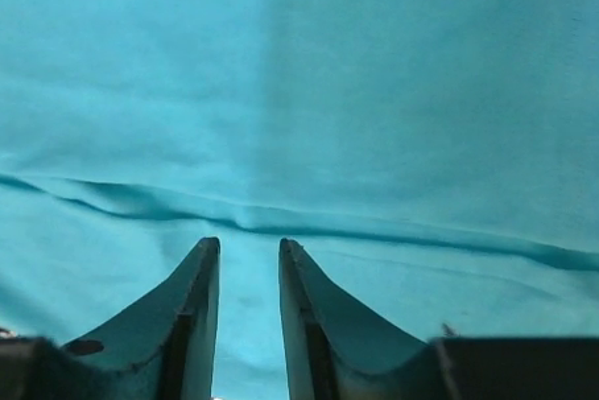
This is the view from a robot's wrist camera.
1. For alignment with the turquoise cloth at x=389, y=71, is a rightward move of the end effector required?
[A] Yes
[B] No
A
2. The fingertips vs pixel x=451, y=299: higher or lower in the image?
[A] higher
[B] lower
A
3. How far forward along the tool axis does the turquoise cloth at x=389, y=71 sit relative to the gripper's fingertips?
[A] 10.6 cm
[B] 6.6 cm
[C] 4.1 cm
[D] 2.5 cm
B
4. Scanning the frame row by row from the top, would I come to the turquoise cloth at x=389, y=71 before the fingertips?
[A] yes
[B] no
A
